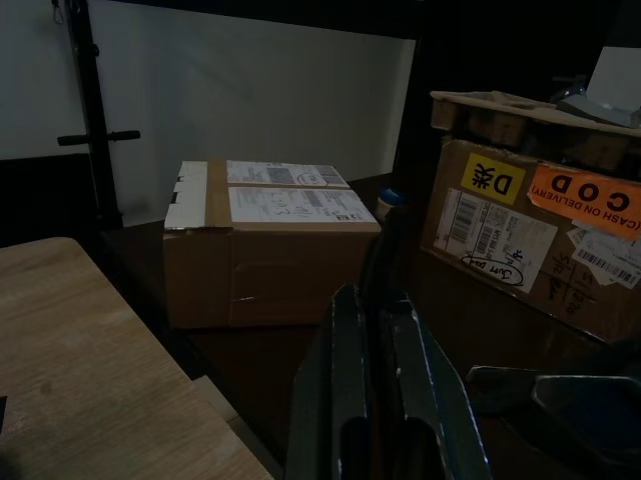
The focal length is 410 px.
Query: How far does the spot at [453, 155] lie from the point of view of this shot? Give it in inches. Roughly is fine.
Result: 23 inches
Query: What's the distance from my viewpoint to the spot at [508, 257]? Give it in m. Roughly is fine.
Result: 0.55 metres
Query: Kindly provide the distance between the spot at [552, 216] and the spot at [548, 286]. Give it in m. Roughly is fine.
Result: 0.09 metres
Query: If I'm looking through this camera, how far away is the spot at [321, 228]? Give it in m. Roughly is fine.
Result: 0.40 metres
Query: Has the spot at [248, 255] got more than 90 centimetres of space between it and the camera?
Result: no
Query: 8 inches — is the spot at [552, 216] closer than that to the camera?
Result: no
